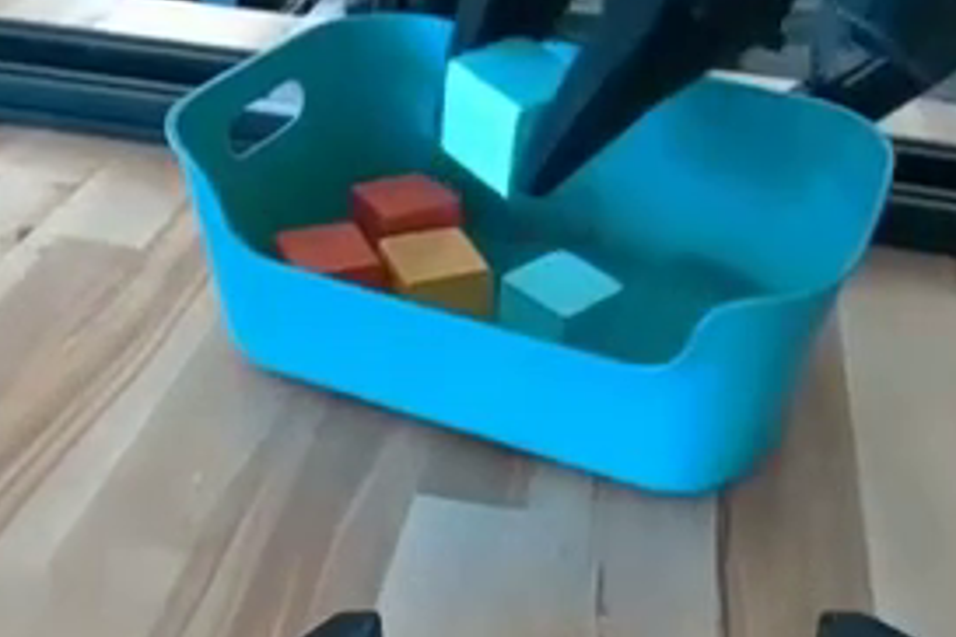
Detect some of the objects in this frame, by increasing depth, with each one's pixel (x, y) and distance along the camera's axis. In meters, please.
- orange wooden cube: [446, 267]; 0.371 m
- orange wooden cube: [330, 250]; 0.379 m
- blue plastic bin: [779, 194]; 0.397 m
- orange wooden cube: [404, 204]; 0.404 m

